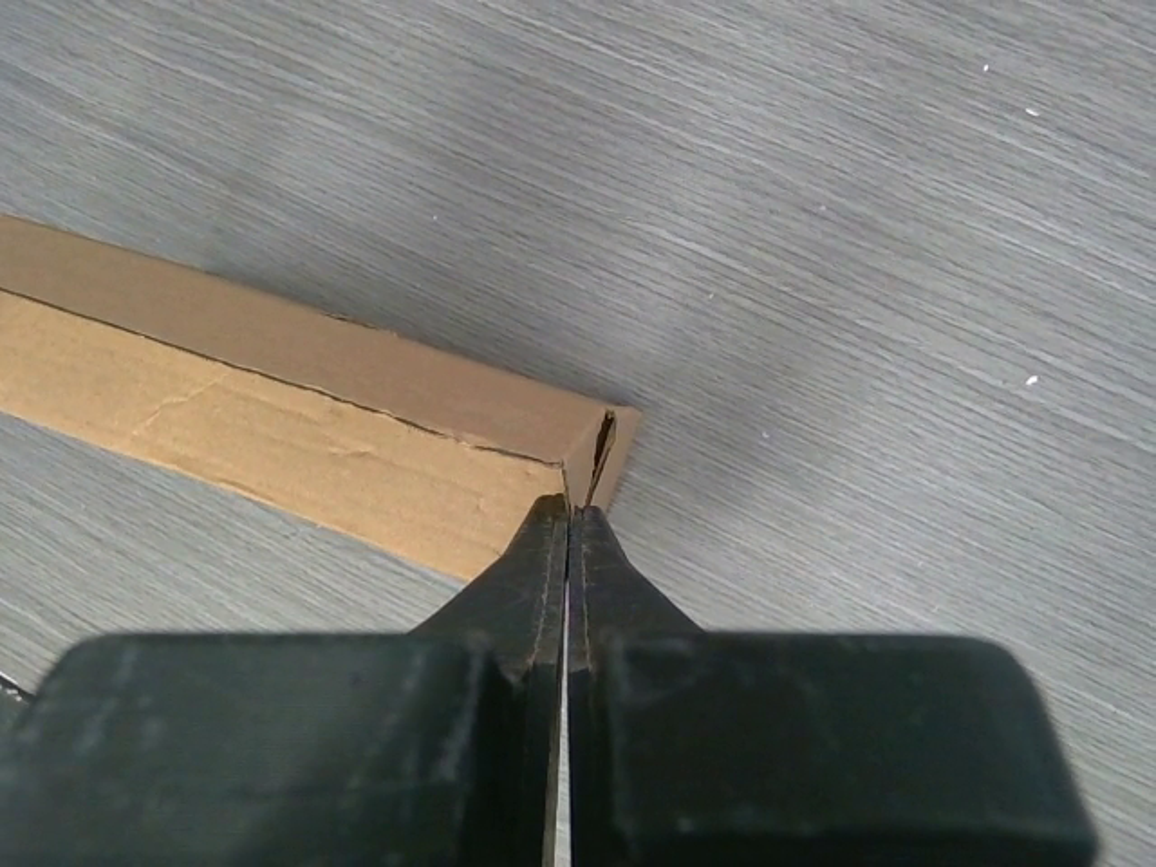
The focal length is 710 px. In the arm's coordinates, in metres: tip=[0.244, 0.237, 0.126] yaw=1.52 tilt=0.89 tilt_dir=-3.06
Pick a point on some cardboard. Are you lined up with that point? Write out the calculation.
Cardboard: pixel (419, 450)
Going straight down, the gripper lands at: (617, 484)
Gap right in the image: about -0.037 m
Gap up in the image: about 0.014 m
Image right, in the arm's axes = (cos(yaw), sin(yaw)) = (cos(1.52), sin(1.52)) = (0.051, 0.999)
Image up, in the arm's axes = (-sin(yaw), cos(yaw)) = (-0.999, 0.051)
Move = gap right * image right + gap up * image up = -0.037 * (0.051, 0.999) + 0.014 * (-0.999, 0.051) = (-0.016, -0.036) m
Target = tip + move = (0.244, 0.237) + (-0.016, -0.036) = (0.228, 0.201) m
Length of the move = sqrt((-0.016)^2 + (-0.036)^2) = 0.039 m
Lined up (within 0.02 m)? 0.039 >= 0.02, so no
